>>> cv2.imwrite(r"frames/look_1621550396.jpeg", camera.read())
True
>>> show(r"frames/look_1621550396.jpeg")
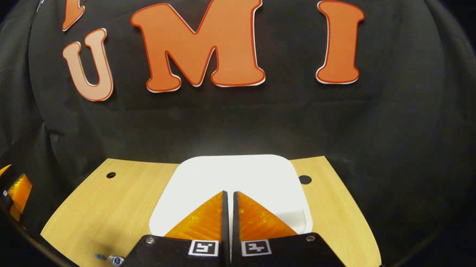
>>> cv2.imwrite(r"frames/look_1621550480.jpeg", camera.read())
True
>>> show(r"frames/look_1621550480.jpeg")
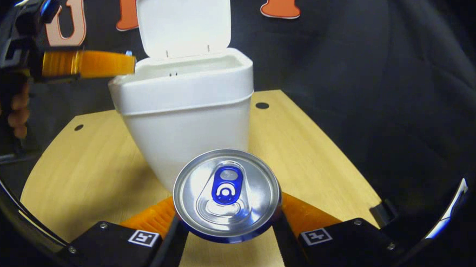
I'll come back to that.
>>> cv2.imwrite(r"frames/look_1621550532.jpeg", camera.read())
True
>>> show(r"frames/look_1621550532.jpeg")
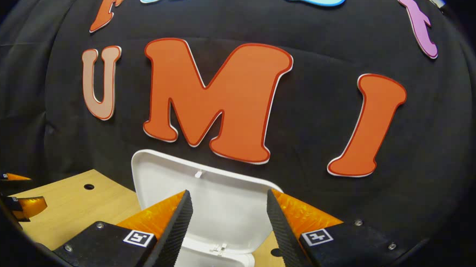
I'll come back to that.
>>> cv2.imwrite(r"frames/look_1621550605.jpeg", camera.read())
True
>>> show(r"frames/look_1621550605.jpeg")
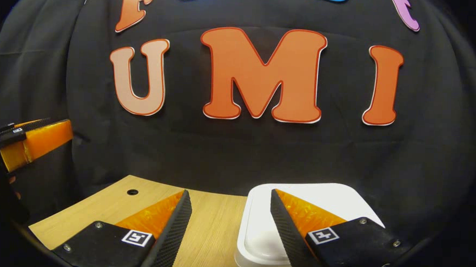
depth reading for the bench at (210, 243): 391 millimeters
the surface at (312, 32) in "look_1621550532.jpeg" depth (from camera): 262 millimeters
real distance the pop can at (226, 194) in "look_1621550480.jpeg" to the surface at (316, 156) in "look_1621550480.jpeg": 400 millimeters
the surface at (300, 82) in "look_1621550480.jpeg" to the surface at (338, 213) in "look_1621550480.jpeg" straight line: 611 millimeters
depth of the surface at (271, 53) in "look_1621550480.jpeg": 577 millimeters
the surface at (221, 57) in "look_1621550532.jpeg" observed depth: 317 millimeters
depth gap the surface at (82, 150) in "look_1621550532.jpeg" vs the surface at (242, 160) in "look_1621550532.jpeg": 203 millimeters
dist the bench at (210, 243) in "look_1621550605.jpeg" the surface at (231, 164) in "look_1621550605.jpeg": 302 millimeters
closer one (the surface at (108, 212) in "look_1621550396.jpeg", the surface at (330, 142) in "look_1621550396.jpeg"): the surface at (108, 212) in "look_1621550396.jpeg"
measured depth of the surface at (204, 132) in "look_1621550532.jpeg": 387 millimeters
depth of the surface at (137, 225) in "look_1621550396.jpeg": 374 millimeters
